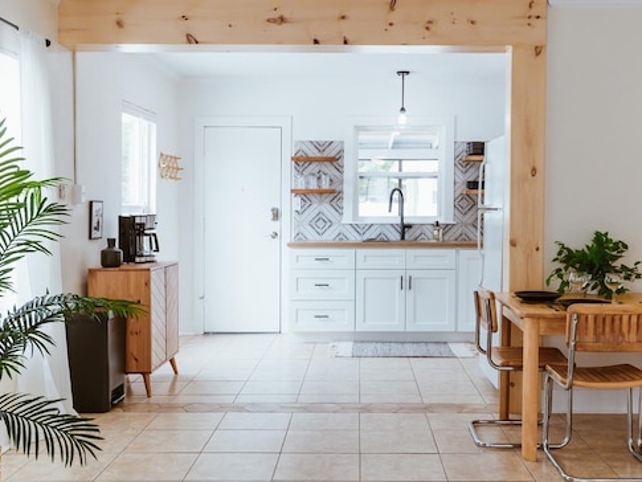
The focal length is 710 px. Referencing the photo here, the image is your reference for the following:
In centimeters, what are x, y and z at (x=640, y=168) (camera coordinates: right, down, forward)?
(187, -42, 408)

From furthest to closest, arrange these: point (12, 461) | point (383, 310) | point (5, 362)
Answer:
1. point (383, 310)
2. point (12, 461)
3. point (5, 362)

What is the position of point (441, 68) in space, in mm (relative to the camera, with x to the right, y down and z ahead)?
(1038, -1489, 6041)

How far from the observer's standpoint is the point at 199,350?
605 cm

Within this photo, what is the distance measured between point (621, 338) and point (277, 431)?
184cm

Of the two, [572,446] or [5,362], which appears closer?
[5,362]

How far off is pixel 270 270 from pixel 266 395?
229 cm

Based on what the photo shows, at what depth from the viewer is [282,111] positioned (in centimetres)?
667

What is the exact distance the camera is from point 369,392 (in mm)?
4655

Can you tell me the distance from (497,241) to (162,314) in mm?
2250

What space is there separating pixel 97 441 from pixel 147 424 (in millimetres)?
361

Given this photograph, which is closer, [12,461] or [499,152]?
[12,461]

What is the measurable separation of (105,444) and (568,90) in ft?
10.5

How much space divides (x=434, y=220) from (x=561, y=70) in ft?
9.15

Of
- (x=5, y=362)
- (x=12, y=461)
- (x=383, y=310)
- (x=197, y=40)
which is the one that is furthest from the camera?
(x=383, y=310)

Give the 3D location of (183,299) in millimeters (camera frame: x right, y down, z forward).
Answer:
(-1297, 555, 6743)

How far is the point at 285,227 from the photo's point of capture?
6.74 m

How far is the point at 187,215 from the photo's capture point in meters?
6.74

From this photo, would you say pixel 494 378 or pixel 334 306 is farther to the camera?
pixel 334 306

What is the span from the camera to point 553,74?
13.3 feet

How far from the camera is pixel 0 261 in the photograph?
8.66ft

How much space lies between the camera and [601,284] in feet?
12.4

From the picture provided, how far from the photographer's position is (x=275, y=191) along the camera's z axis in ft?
22.1
